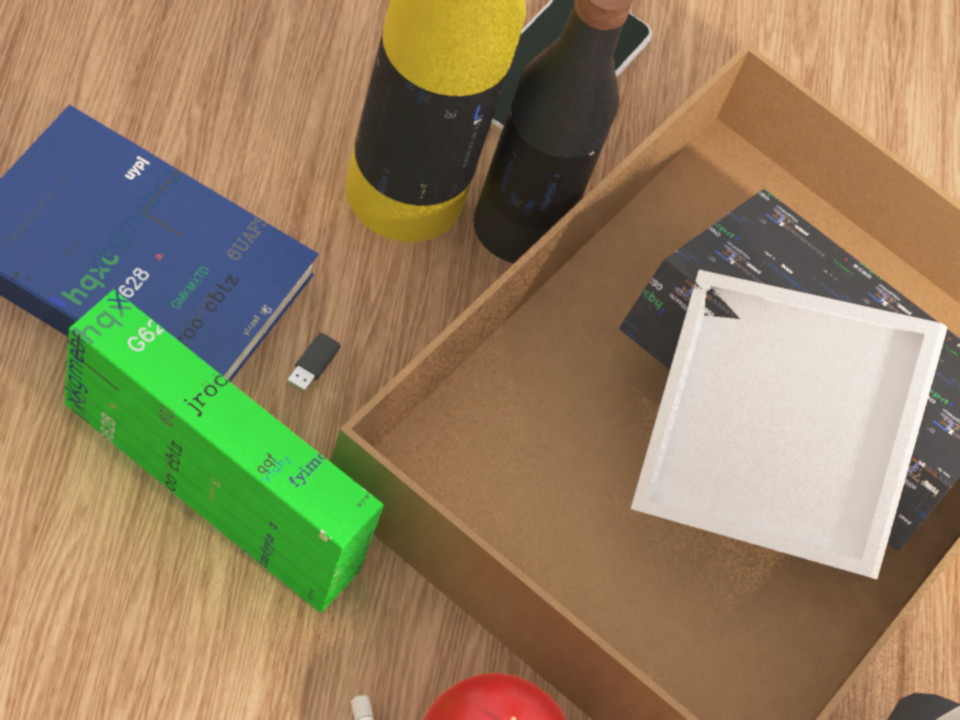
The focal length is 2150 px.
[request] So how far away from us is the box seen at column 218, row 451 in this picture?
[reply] roughly 1.15 metres
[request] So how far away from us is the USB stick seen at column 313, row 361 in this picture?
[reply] roughly 1.28 metres
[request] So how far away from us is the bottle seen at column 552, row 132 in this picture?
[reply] roughly 1.23 metres
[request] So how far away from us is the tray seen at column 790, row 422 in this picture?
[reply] roughly 1.19 metres
